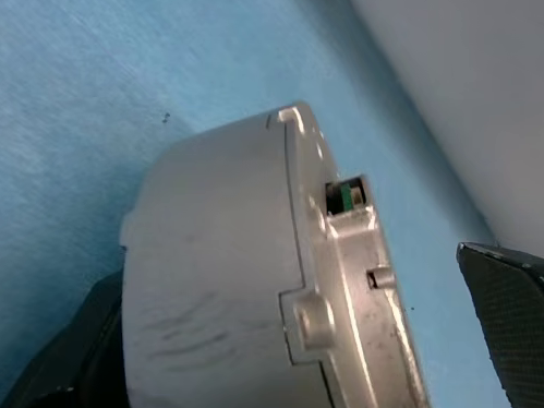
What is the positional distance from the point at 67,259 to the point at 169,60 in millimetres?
76

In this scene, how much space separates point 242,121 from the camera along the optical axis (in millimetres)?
89

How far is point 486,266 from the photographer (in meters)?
0.091

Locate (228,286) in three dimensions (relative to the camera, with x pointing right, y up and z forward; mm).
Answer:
(-6, -12, 63)

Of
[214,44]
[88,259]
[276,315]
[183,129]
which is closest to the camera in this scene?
[276,315]

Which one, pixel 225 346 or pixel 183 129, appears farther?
pixel 183 129

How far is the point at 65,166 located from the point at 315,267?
0.067m

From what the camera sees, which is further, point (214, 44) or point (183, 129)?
point (214, 44)

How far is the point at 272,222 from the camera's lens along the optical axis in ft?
0.215

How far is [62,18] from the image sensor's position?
0.111 meters

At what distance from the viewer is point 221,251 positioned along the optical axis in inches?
2.57

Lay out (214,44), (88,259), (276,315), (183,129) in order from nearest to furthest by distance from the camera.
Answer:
(276,315) < (88,259) < (183,129) < (214,44)

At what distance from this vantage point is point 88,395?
0.061 metres

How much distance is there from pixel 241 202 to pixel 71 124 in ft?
0.194

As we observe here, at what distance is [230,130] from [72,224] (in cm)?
4.2

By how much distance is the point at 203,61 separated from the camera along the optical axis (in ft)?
0.500

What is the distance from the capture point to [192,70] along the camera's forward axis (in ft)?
0.482

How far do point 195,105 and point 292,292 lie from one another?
0.098m

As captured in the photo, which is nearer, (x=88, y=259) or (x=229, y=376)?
(x=229, y=376)

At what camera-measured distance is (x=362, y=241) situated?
0.079m

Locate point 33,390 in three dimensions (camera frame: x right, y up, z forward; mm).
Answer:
(-34, -26, 60)

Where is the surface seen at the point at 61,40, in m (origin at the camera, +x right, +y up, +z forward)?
(-0.053, 0.041, 0.108)

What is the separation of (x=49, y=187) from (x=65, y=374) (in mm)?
48
